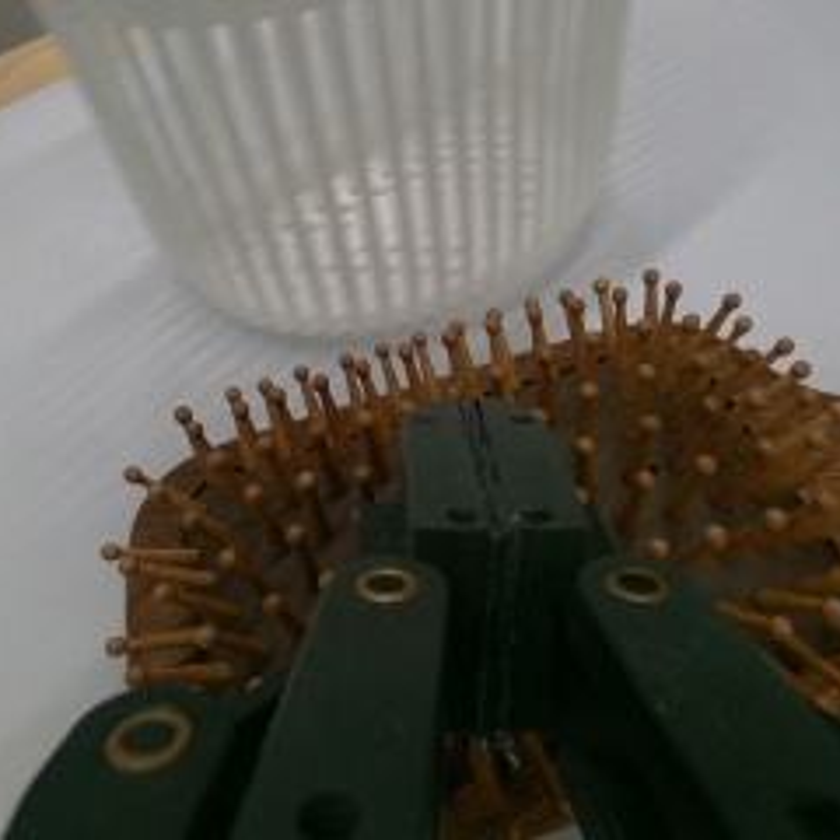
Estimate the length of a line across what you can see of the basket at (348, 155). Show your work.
True size: about 11.7 cm
Edge pixels: (120, 169), (610, 169)
Apparent size = 610 - 120 = 490 px
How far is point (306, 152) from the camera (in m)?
0.138
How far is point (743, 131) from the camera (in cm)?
22.5
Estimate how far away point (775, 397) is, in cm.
12.9
